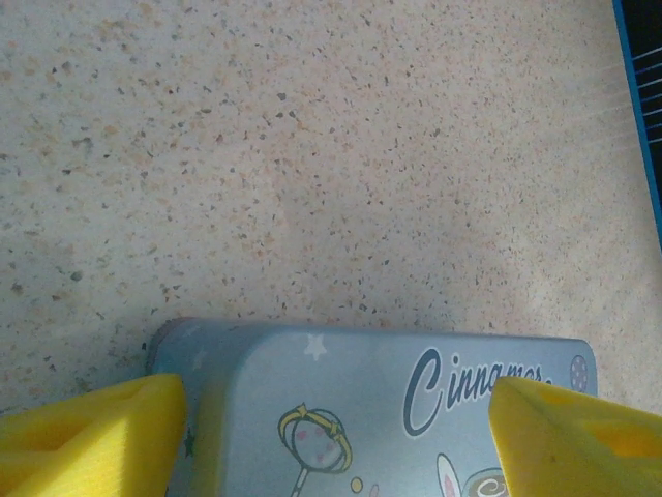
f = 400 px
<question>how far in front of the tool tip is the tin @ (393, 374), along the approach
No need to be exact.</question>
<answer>0.01m.</answer>
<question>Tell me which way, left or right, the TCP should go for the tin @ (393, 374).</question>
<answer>Right.</answer>
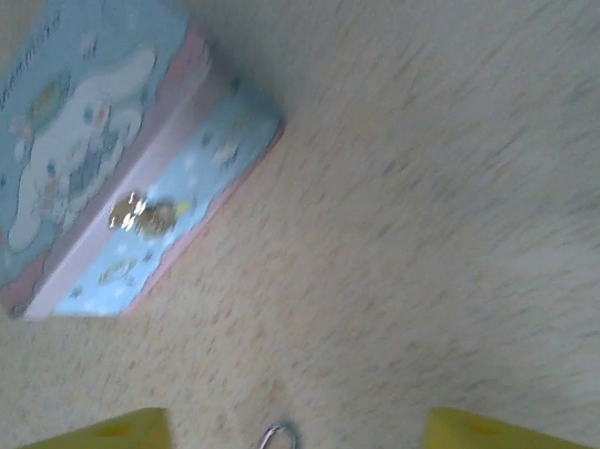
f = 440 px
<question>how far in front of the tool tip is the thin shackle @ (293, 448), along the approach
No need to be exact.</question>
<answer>0.09m.</answer>
